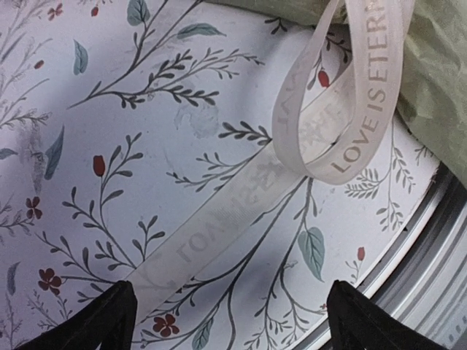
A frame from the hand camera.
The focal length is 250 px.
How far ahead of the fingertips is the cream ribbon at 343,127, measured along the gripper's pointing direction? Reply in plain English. The axial distance from the jaws to the cream ribbon at 343,127 is 6.5 cm.
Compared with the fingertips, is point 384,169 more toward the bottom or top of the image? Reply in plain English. Point 384,169 is nearer the top of the image than the fingertips.
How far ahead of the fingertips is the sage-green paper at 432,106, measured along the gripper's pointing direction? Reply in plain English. The axial distance from the jaws to the sage-green paper at 432,106 is 3.7 cm.
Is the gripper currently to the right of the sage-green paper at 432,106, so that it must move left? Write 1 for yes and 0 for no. 0
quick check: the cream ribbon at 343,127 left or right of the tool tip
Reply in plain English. To reach the cream ribbon at 343,127, the hand has to go right.
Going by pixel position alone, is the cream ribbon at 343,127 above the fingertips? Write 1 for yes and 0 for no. 1.
